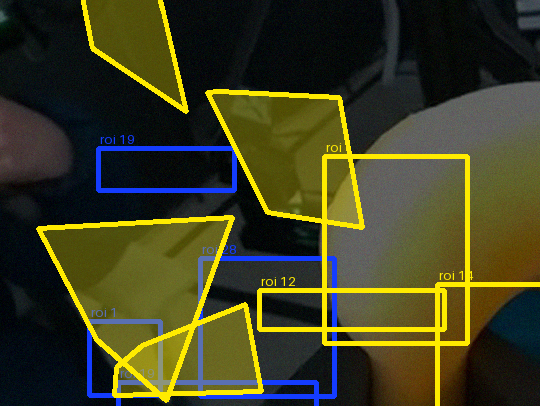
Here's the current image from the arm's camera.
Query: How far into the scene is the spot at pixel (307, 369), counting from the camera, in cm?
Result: 8.4 cm
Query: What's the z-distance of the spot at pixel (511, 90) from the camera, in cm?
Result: 9.2 cm
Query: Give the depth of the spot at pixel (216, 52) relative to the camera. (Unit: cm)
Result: 279.2 cm
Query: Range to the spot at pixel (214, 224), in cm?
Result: 270.9 cm
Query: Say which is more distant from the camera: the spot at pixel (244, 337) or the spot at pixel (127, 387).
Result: the spot at pixel (244, 337)
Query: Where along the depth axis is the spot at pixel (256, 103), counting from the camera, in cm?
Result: 62.0 cm
